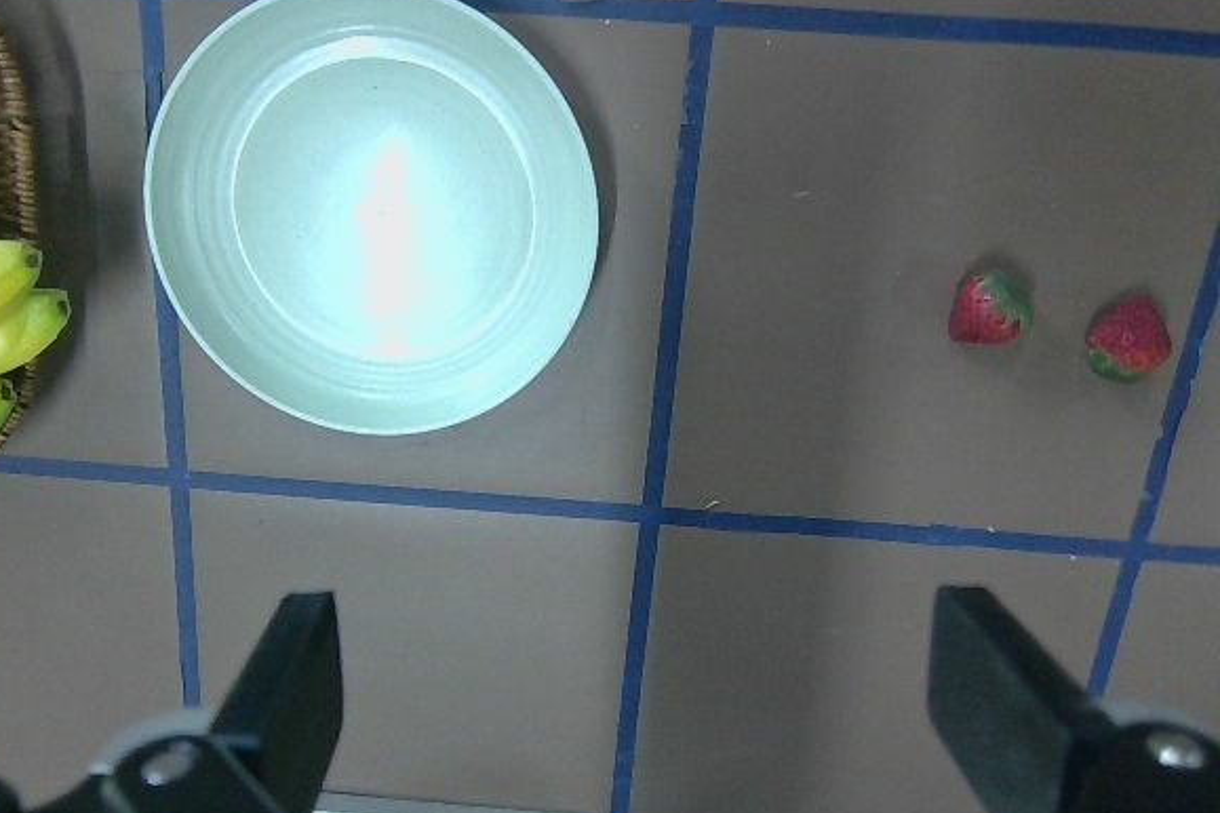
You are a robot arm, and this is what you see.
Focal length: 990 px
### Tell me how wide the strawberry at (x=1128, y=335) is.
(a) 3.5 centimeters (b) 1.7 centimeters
a

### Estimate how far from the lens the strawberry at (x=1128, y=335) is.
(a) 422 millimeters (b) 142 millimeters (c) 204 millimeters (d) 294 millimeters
a

